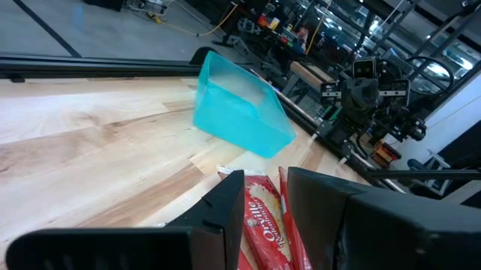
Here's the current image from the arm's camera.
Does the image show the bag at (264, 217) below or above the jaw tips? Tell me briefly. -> The bag at (264, 217) appears below the jaw tips in the image.
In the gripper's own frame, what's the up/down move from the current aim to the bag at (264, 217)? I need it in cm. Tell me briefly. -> Should be 15 cm down.
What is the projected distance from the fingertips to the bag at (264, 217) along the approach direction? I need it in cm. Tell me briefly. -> About 16 cm, forward only.
